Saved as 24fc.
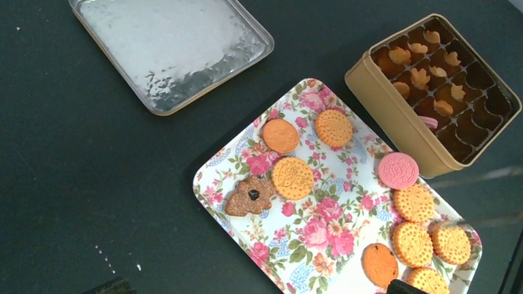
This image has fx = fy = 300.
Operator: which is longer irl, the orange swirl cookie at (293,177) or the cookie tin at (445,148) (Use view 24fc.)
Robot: cookie tin
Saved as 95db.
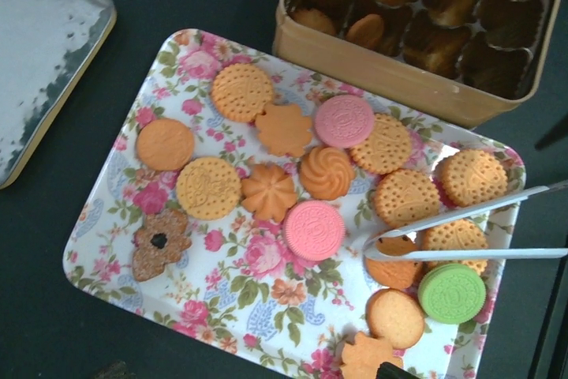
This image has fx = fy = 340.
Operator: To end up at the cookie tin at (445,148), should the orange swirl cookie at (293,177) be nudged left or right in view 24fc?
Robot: right
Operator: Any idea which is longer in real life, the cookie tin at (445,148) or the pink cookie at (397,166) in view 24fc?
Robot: cookie tin
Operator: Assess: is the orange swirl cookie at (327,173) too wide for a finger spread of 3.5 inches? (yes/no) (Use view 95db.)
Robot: no
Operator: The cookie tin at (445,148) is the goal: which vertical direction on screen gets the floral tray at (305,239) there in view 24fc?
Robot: up
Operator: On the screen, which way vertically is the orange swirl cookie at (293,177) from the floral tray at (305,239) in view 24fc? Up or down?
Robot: up
